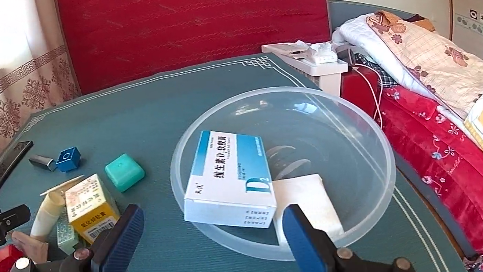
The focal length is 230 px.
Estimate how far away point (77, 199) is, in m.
0.189
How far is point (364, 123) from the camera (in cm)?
21.3
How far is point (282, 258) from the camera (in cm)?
13.3
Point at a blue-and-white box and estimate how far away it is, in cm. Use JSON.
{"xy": [230, 189], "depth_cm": 16.2}
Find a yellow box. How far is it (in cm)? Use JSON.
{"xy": [93, 211], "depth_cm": 17.8}
